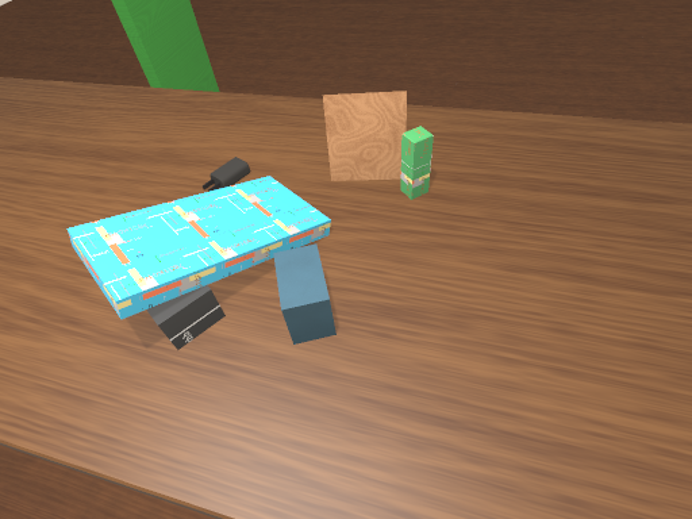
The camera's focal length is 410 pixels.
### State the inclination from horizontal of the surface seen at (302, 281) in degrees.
0

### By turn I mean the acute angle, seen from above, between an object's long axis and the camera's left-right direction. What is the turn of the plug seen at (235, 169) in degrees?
50

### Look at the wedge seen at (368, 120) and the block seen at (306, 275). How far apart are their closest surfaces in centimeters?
15.8

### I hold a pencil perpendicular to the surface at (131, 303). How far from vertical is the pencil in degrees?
89

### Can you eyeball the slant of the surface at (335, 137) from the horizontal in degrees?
80

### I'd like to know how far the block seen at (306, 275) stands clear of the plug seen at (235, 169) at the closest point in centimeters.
18.2

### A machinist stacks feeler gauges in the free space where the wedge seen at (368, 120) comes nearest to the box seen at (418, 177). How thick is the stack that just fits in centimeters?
1.4

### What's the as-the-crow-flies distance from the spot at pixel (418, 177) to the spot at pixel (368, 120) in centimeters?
8.6

